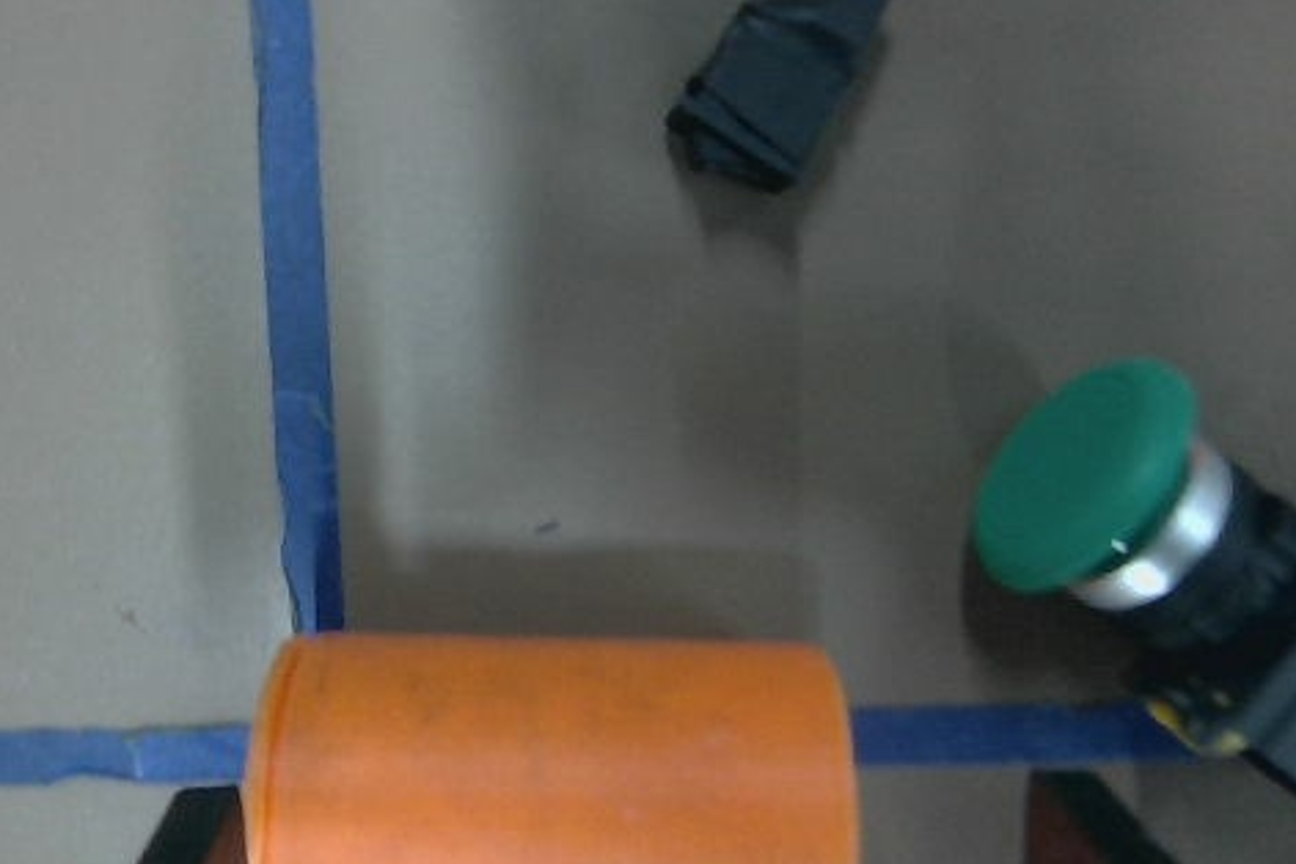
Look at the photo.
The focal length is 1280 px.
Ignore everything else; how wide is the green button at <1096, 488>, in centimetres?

3.8 centimetres.

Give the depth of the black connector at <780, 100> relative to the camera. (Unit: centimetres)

18.7 centimetres.

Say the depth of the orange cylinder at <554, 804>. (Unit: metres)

0.159 metres.

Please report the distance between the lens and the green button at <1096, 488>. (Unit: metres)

0.173 metres.

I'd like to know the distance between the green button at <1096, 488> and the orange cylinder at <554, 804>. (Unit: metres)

0.084 metres.

